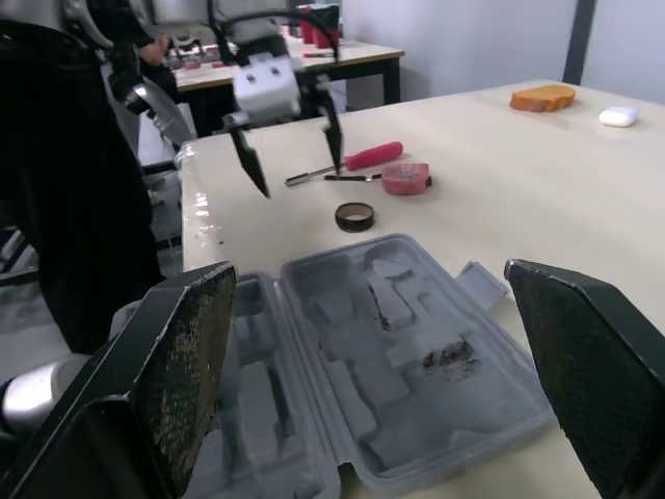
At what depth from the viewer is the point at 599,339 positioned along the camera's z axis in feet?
0.217

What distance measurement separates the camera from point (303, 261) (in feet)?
1.125

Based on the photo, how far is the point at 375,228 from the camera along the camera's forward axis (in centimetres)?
41.3

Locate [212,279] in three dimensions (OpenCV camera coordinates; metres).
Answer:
(-0.025, 0.007, 0.085)

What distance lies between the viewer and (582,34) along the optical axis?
0.805 meters

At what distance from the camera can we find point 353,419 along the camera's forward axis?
222 millimetres

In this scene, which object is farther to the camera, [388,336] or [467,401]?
[388,336]

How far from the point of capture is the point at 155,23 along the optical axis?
0.336 m

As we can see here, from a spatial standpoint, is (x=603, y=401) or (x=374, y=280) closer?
(x=603, y=401)

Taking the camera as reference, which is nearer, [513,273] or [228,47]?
[513,273]

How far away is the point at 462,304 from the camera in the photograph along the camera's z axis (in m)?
0.285

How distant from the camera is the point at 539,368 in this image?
0.087m

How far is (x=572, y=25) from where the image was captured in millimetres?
821

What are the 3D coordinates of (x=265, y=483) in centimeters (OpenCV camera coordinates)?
(-3.4, 11.9, 20.3)

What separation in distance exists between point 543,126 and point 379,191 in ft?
1.120

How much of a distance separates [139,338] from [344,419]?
182mm

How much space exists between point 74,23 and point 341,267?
321 millimetres

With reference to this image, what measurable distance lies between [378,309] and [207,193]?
35.1 centimetres

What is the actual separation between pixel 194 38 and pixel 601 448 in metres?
0.410

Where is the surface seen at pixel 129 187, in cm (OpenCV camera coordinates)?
(-41.9, -12.3, 83.6)

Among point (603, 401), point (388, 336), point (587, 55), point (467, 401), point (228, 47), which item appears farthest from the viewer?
point (587, 55)

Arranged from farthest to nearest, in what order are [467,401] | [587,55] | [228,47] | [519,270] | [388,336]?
[587,55]
[228,47]
[388,336]
[467,401]
[519,270]

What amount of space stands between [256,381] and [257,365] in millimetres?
13
